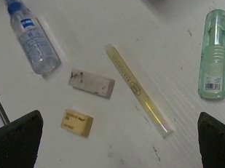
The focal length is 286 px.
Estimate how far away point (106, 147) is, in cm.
31.2
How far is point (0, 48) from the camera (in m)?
0.409
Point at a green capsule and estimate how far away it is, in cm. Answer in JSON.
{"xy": [215, 54], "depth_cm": 26.1}
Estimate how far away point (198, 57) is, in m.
0.282
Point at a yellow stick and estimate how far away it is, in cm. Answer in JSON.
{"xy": [138, 91], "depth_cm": 29.4}
